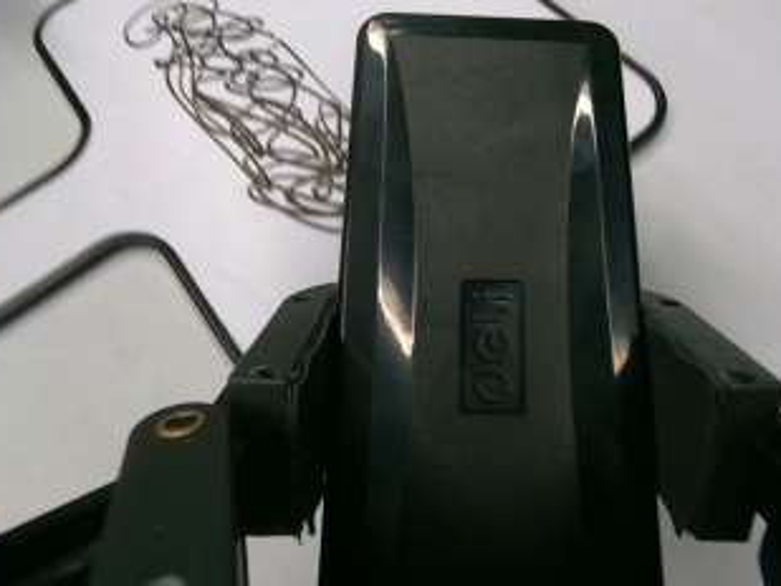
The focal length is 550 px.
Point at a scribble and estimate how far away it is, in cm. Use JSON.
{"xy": [259, 102], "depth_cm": 19.5}
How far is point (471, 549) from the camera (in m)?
0.07
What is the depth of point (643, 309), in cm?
8.0
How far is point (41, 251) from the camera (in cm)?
17.9
